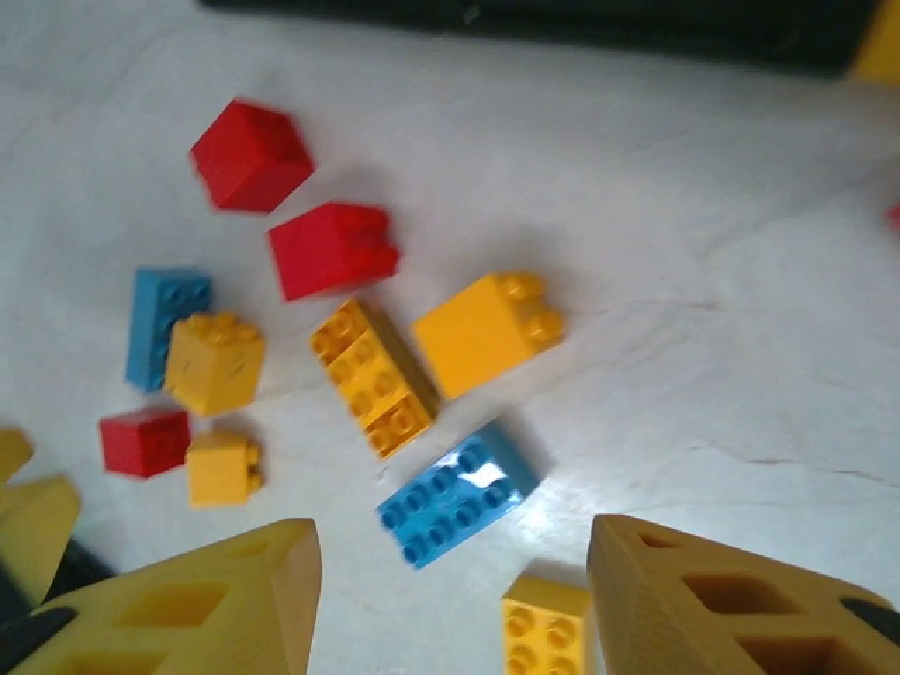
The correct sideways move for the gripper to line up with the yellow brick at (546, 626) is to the right.
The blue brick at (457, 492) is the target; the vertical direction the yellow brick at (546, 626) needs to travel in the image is up.
